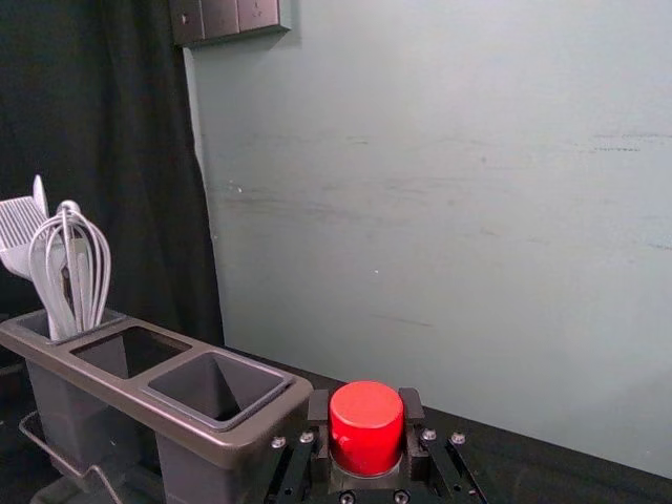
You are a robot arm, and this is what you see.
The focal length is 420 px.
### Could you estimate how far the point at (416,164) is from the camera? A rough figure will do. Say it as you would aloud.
Sixty-nine centimetres

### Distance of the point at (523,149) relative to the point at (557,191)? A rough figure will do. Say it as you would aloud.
Eight centimetres

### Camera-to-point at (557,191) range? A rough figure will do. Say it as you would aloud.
Sixty centimetres

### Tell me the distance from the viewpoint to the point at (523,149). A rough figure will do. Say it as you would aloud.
Sixty centimetres

